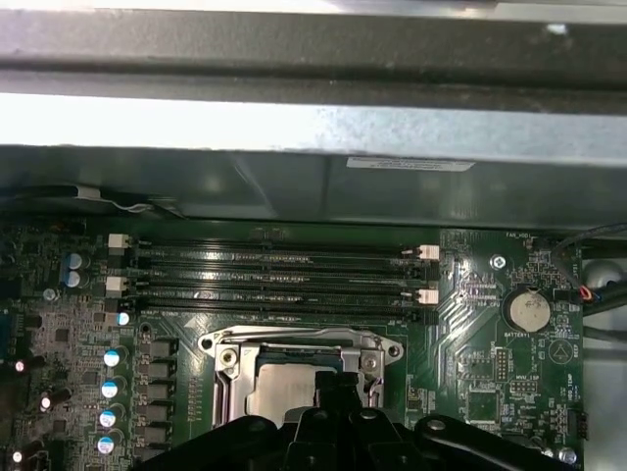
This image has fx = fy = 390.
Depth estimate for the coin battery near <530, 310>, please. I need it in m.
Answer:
It's roughly 0.19 m from the lens.
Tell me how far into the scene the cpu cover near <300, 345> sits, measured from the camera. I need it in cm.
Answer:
That's 19 cm.
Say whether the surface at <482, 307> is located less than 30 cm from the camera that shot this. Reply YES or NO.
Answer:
YES.
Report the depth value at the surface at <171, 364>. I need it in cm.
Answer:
It's 19 cm away.
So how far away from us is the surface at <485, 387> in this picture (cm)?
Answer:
The depth is 19 cm.
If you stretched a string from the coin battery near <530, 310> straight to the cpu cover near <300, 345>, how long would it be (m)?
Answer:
roughly 0.11 m
